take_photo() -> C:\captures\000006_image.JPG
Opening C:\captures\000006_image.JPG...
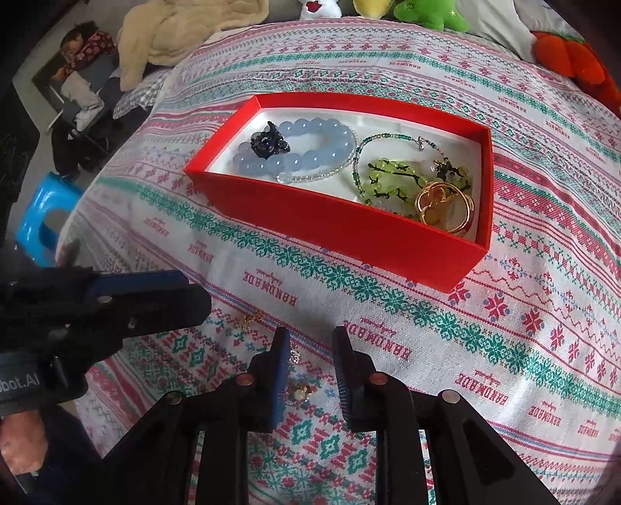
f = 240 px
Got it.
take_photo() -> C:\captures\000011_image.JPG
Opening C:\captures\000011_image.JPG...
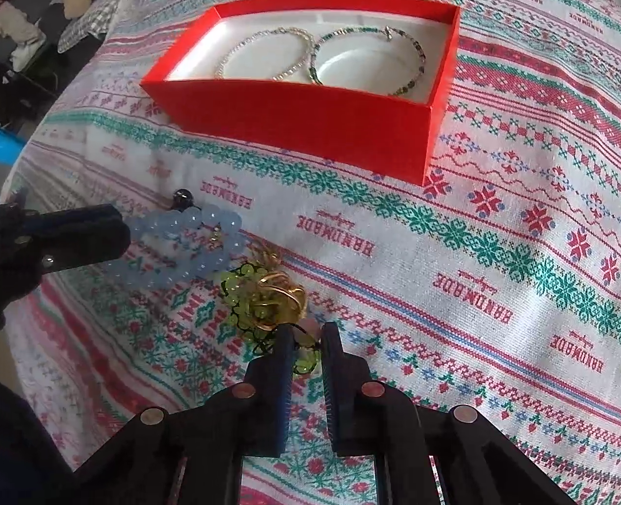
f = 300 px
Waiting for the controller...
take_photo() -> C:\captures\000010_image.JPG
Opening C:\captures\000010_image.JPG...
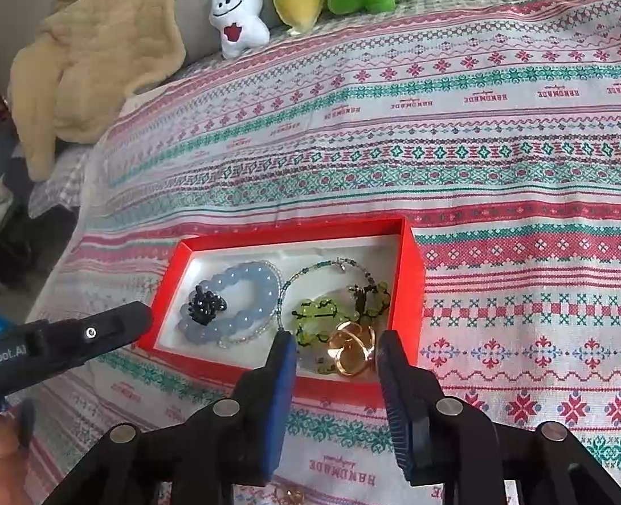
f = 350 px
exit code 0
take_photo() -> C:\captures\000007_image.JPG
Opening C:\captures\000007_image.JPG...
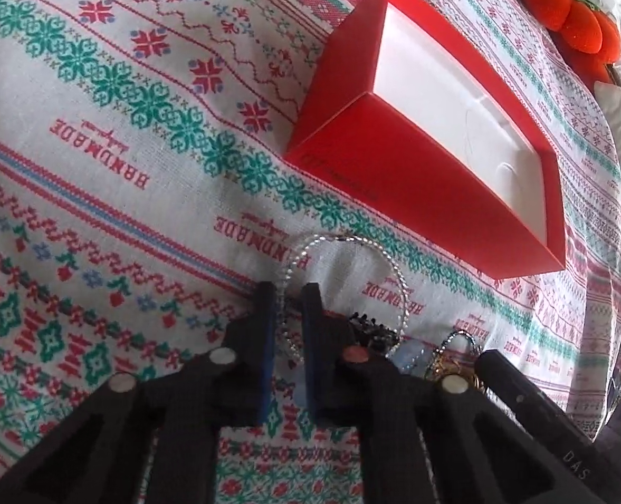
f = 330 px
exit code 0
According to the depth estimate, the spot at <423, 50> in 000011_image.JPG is 4.7 inches from the camera.
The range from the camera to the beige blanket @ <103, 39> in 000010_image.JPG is 28.5 inches.
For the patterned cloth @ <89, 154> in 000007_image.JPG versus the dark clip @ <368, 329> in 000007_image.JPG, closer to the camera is the patterned cloth.
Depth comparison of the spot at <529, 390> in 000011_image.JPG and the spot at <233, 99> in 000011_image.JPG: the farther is the spot at <233, 99> in 000011_image.JPG.
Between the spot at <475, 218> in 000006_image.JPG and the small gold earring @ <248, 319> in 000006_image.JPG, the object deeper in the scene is the small gold earring @ <248, 319> in 000006_image.JPG.
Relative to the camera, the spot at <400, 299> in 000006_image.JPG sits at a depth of 4.9 inches.
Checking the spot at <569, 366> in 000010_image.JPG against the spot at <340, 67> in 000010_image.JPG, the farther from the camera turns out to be the spot at <340, 67> in 000010_image.JPG.
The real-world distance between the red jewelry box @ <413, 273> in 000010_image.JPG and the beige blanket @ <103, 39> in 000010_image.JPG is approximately 40.6 inches.
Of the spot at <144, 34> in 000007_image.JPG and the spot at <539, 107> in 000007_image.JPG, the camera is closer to the spot at <144, 34> in 000007_image.JPG.
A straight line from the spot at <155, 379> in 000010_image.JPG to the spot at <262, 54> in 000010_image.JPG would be 17.1 inches long.
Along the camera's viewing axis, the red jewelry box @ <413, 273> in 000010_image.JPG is 7.3 inches out.
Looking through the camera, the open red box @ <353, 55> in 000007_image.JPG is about 4.1 inches away.
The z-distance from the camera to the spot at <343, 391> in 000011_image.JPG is 3.1 inches.
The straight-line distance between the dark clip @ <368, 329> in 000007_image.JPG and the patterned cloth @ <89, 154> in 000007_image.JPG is 4.8 inches.
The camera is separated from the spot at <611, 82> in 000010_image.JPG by 7.7 inches.
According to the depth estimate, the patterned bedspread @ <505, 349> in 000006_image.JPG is 3.9 inches from the camera.
